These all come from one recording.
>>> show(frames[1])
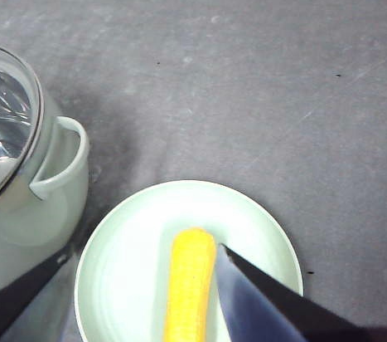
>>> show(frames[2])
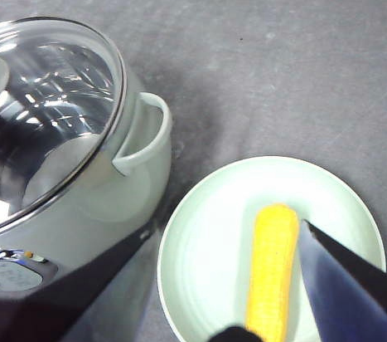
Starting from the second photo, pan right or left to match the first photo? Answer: Right.
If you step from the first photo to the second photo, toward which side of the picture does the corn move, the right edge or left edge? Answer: Right edge.
